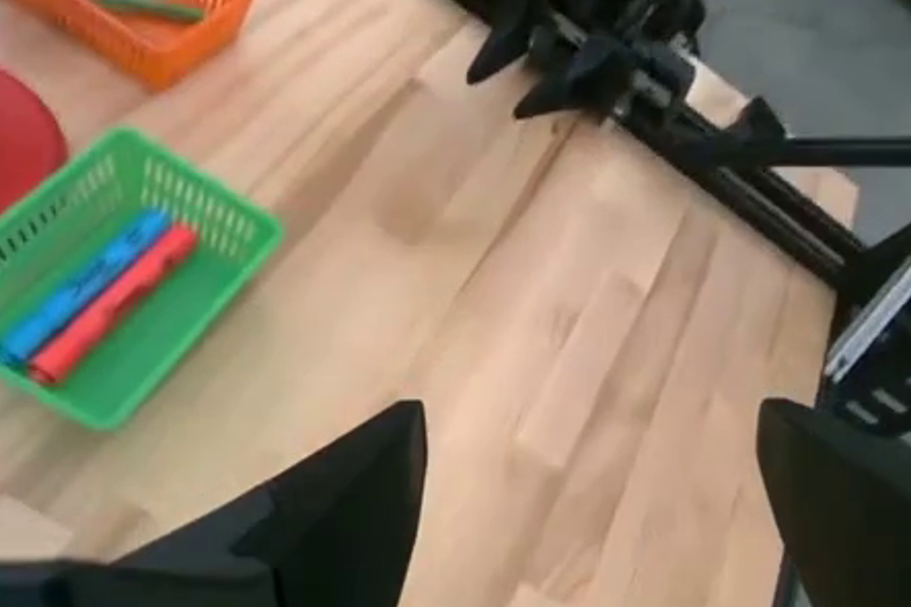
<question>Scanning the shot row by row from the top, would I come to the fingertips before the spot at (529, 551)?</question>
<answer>Yes.</answer>
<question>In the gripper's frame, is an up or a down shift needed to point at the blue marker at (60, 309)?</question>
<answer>Move down.</answer>
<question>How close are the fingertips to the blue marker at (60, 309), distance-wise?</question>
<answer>Around 0.382 m to the blue marker at (60, 309).</answer>
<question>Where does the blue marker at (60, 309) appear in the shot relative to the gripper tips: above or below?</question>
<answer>In the shot, the blue marker at (60, 309) is above the gripper tips.</answer>
